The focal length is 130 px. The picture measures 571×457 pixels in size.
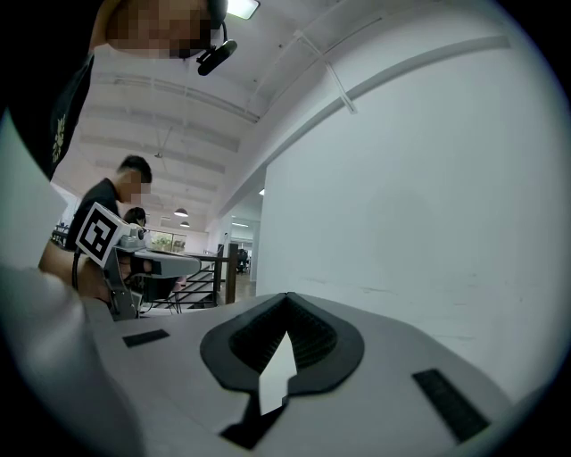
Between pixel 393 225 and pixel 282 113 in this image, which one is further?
pixel 282 113

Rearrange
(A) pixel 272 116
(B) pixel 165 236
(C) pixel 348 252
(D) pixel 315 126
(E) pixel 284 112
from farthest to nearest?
(B) pixel 165 236 → (A) pixel 272 116 → (E) pixel 284 112 → (D) pixel 315 126 → (C) pixel 348 252

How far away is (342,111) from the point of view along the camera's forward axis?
706mm

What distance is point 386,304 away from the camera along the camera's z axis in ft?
1.282

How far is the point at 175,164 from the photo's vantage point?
11.029ft

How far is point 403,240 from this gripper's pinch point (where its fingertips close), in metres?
0.520

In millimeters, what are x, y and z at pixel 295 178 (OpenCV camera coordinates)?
(65, -362, 989)

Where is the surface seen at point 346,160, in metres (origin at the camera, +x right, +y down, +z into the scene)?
(0.322, -0.359, 0.651)

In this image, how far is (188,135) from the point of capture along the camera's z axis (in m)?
2.357

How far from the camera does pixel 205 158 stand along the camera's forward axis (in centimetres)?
345.8

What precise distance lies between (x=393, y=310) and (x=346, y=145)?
0.821m

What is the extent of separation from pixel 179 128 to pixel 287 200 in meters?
3.406

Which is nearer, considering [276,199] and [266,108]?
[276,199]

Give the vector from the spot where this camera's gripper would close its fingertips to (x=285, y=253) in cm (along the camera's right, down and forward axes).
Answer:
(-0.8, 14.1, 82.7)

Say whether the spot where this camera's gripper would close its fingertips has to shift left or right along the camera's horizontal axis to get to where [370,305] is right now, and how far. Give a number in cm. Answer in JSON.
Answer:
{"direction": "right", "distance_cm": 33.8}

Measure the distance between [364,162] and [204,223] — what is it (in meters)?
6.273

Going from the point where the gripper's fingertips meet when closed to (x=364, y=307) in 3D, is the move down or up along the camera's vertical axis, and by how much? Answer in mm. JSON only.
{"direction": "down", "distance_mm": 277}

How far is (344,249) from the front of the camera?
58.6 centimetres

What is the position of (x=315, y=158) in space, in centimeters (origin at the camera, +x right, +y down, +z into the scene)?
(19.2, -46.5, 85.0)

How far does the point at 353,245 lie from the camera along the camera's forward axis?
556 mm

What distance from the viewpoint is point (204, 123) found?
2234 millimetres

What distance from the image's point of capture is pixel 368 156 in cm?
55.4

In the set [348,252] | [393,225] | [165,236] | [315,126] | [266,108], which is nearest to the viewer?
[393,225]

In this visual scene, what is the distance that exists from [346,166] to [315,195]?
247 mm

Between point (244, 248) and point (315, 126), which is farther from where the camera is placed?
point (244, 248)

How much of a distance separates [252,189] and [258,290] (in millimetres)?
1578

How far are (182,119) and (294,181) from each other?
317.6cm
